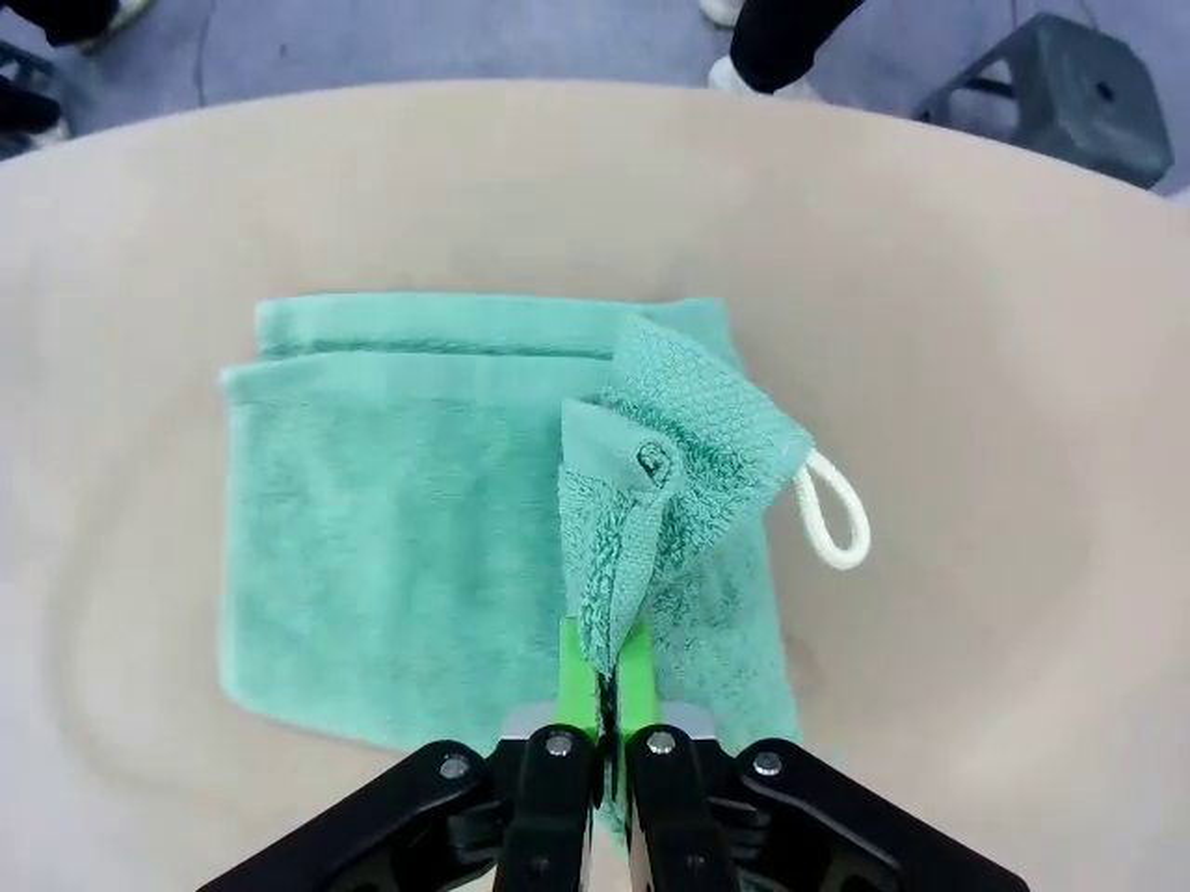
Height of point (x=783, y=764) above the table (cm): 16.5
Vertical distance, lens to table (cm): 25.7
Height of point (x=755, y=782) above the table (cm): 16.9
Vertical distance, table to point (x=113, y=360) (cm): 0.0
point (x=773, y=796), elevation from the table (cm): 17.1
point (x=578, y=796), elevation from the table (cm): 17.1
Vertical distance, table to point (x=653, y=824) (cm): 17.6
